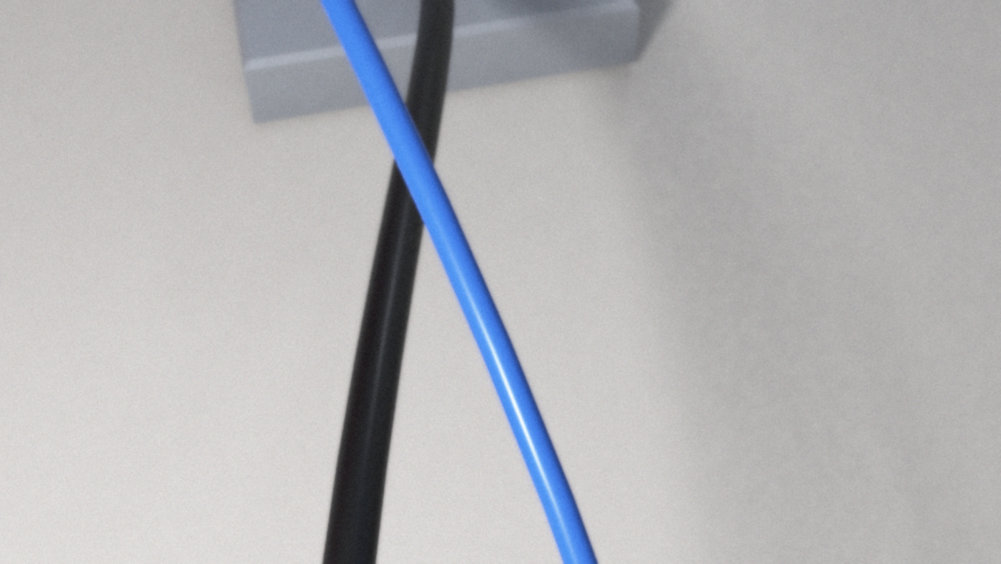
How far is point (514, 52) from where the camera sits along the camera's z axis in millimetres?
584

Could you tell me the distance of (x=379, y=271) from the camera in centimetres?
37.3

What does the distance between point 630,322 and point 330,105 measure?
11.2 cm

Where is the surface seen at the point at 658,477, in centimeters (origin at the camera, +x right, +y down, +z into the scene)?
(4.2, 5.2, 53.1)

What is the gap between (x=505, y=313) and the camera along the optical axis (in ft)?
1.827

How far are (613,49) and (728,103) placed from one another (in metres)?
0.038

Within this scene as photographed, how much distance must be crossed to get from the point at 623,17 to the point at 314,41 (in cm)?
9.0

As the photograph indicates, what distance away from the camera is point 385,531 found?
0.524 m

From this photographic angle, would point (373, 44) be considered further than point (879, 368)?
No

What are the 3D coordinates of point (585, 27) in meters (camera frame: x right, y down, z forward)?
(0.025, -0.074, 0.580)

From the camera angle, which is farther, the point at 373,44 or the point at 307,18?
the point at 307,18

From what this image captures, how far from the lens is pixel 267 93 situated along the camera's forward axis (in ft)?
1.896

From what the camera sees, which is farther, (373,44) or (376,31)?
(376,31)

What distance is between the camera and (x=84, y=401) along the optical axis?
1.787 feet

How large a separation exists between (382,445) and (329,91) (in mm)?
262

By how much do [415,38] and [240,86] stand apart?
61 mm

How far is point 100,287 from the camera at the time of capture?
1.848ft

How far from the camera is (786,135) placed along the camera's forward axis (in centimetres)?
58.7

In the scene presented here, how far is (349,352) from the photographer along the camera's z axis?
0.551 m

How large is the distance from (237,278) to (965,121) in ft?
0.714

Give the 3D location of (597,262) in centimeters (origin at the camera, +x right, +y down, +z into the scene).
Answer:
(2.7, -0.6, 56.5)
